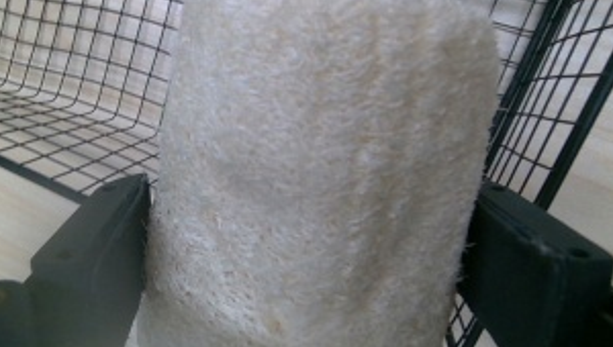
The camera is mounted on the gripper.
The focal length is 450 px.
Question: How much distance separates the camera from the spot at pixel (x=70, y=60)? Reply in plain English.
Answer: The z-distance from the camera to the spot at pixel (x=70, y=60) is 23.2cm.

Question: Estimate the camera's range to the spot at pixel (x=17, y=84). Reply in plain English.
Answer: The spot at pixel (x=17, y=84) lies at roughly 24.1cm from the camera.

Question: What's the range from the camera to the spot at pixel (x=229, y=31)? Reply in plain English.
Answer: The camera's distance to the spot at pixel (x=229, y=31) comes out to 6.5cm.

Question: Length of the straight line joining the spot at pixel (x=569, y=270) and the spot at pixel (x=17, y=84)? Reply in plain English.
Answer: In the real scene, the spot at pixel (x=569, y=270) and the spot at pixel (x=17, y=84) are separated by 27.7cm, point to point.

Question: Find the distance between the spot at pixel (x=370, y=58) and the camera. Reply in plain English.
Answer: The camera is separated from the spot at pixel (x=370, y=58) by 6.3cm.

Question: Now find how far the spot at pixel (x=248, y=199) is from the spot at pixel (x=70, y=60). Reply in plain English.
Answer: The distance from the spot at pixel (x=70, y=60) to the spot at pixel (x=248, y=199) is 21.4cm.

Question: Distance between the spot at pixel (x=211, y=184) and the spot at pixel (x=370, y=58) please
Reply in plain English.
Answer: The real-world distance between the spot at pixel (x=211, y=184) and the spot at pixel (x=370, y=58) is approximately 3.1cm.

